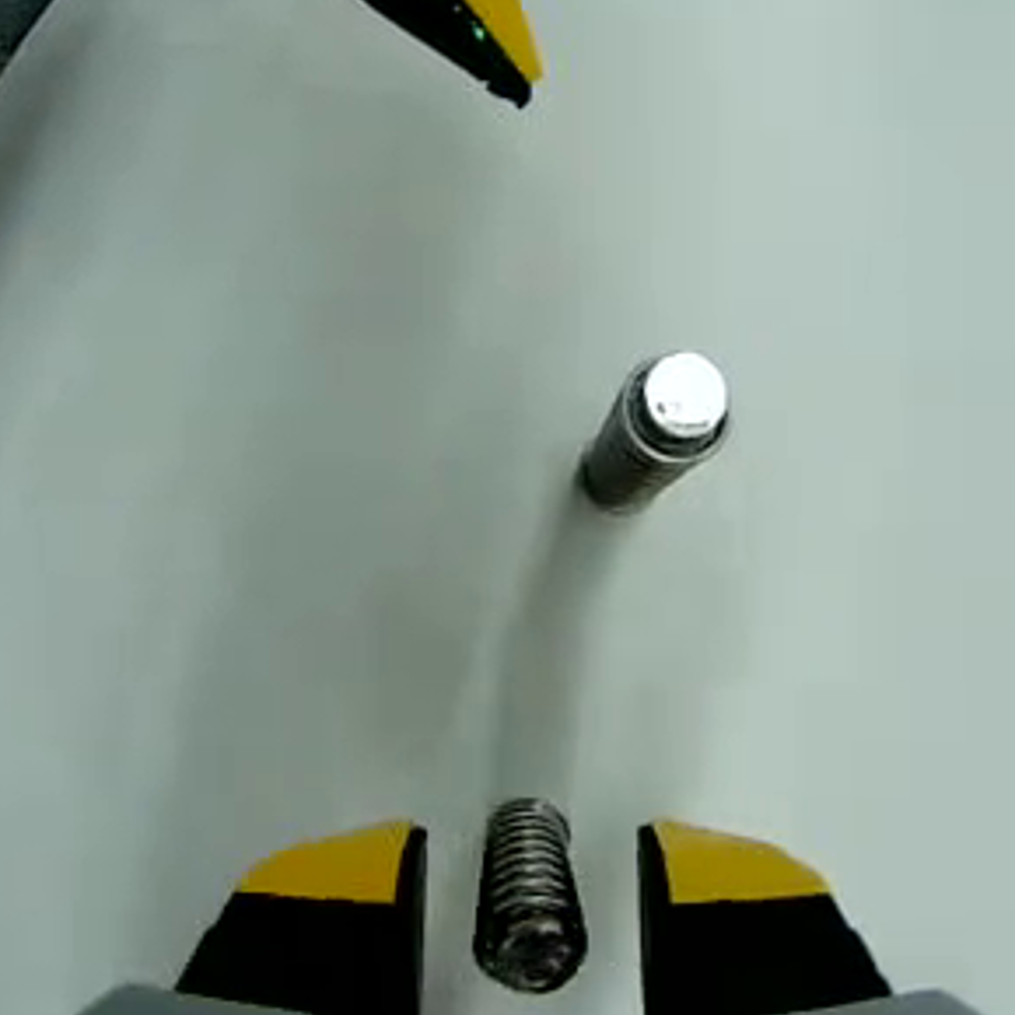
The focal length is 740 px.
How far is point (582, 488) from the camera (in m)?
0.155
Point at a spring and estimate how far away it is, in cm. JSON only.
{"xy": [533, 939], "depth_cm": 8.5}
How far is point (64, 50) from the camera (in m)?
0.173
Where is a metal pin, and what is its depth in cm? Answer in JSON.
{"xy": [666, 425], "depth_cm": 9.7}
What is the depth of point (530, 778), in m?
0.145
